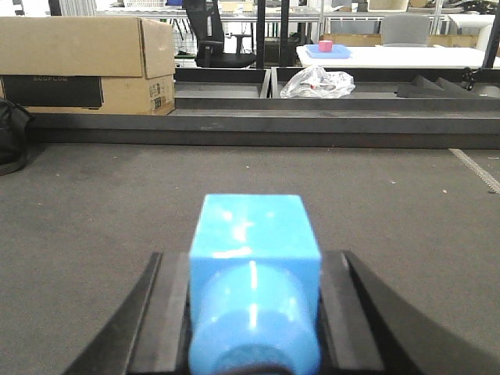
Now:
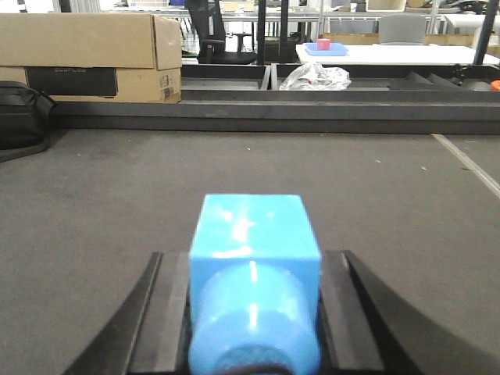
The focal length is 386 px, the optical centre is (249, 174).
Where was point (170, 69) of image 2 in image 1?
[162, 76]
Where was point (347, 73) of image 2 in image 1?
[351, 78]
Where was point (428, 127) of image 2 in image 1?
[445, 141]
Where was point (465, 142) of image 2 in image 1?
[487, 159]
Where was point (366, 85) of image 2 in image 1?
[372, 90]
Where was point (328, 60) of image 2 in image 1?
[331, 63]
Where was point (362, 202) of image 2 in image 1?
[378, 234]
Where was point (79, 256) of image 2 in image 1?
[45, 309]
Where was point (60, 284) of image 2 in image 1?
[19, 349]
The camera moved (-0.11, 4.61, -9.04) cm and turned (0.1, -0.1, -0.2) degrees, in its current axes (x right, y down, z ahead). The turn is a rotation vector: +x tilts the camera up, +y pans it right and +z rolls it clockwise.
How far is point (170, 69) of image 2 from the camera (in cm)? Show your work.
Same point in image 1: (162, 76)
Lens distortion: small
Corrected for the turn = (162, 76) rotated by (-0.1, 0.1, 0.2) degrees = (163, 76)
Shift in x = 163 - 170 = -7 px, too small to triangulate
Depth by eye ≈ 109.7 cm
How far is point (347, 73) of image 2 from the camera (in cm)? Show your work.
Same point in image 1: (351, 78)
Lens distortion: small
Corrected for the turn = (351, 78) rotated by (-0.1, 0.1, 0.2) degrees = (352, 79)
Shift in y = 79 - 73 = 6 px, too small to triangulate
Depth by eye ≈ 166.1 cm
